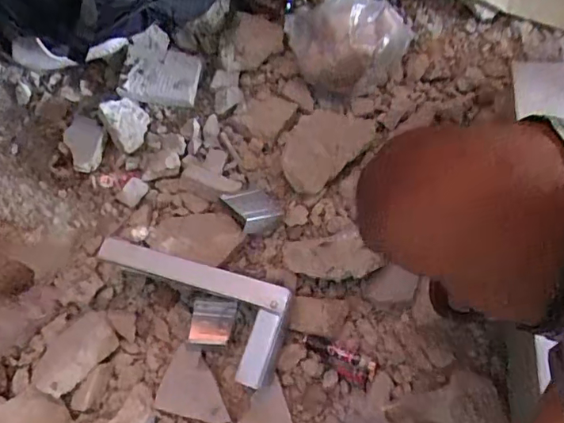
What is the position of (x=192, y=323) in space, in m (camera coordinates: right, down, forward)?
(-0.139, 0.175, 0.820)

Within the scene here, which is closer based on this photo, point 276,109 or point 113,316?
point 113,316

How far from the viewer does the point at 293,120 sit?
88.6 centimetres

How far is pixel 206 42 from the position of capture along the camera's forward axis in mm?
998

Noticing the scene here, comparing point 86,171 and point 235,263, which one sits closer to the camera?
point 235,263

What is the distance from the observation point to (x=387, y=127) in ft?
2.769

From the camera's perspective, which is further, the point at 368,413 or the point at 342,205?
the point at 342,205

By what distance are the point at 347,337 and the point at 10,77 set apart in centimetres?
82.5

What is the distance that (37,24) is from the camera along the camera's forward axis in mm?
810

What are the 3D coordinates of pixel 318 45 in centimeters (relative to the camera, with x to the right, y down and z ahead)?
(6.1, -27.9, 87.3)

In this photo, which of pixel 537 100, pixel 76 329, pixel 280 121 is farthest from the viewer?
pixel 280 121

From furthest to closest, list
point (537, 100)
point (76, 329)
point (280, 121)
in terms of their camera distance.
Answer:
point (280, 121)
point (76, 329)
point (537, 100)

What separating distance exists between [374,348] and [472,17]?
0.622 meters

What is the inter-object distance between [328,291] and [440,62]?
43.2cm

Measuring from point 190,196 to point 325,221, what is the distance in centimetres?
23.3

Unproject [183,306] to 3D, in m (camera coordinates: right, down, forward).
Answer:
(-0.158, 0.154, 0.845)

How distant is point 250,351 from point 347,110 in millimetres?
446

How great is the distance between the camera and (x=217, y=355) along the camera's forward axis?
78.8 centimetres

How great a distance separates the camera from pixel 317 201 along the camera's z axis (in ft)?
2.785

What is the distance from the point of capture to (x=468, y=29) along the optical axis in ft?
3.082

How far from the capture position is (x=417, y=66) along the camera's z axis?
3.032ft

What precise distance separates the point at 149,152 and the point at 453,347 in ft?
2.005

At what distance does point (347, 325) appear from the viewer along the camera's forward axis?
2.541ft
